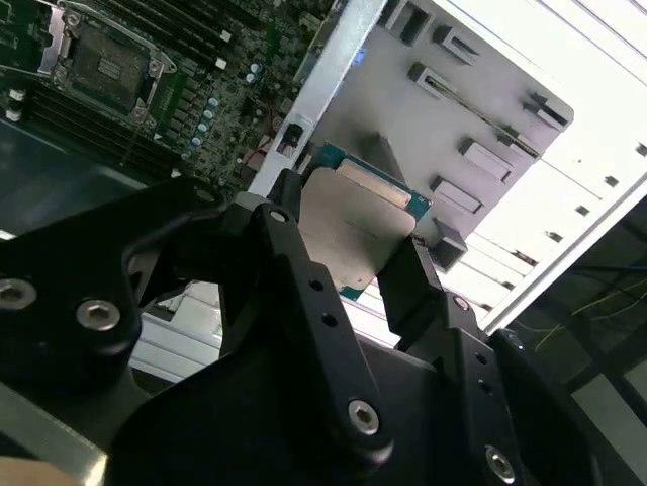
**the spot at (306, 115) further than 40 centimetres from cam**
nope

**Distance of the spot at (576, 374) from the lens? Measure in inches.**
68.3

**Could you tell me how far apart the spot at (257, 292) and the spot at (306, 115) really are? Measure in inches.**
6.1

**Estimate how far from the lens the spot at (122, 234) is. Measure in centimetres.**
7.9

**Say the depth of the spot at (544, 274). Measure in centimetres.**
48.9

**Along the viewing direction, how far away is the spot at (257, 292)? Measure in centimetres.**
9.4

